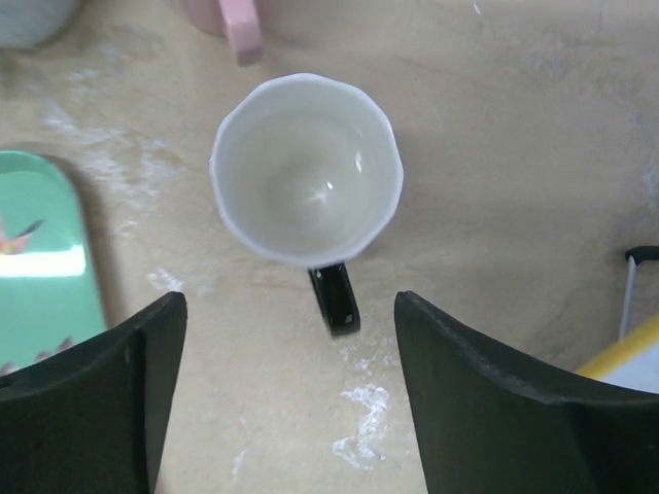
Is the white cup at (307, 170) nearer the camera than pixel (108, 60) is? Yes
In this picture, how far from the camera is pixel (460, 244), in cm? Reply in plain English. Along the camera's viewing axis, pixel (460, 244) is 31.9 centimeters out.
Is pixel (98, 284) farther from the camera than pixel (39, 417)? Yes
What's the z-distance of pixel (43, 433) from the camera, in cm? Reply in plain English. Pixel (43, 433) is at a depth of 6.2 centimeters.
